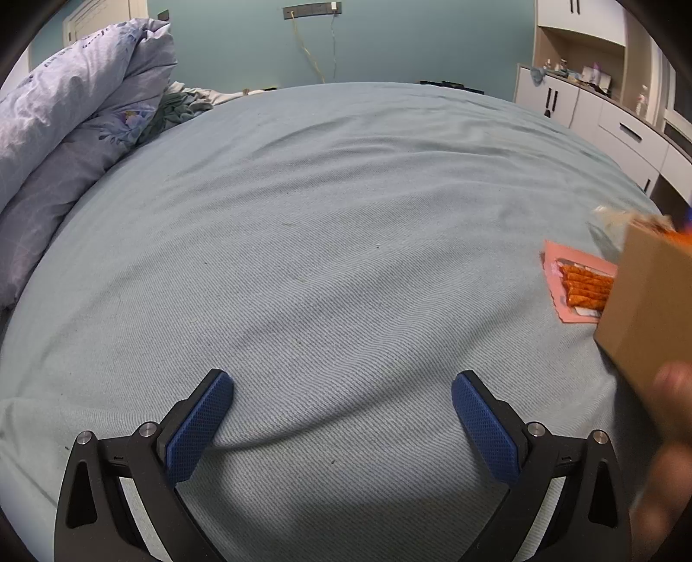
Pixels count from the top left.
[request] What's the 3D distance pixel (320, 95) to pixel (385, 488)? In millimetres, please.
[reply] 655 millimetres.
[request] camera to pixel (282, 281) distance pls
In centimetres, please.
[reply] 13.8 centimetres.
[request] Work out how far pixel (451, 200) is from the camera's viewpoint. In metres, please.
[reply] 0.185 metres.
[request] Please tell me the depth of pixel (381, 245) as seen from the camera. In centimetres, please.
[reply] 15.3 centimetres.
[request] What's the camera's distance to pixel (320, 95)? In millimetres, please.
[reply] 475 millimetres.
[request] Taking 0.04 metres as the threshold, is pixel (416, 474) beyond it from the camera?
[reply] Yes.
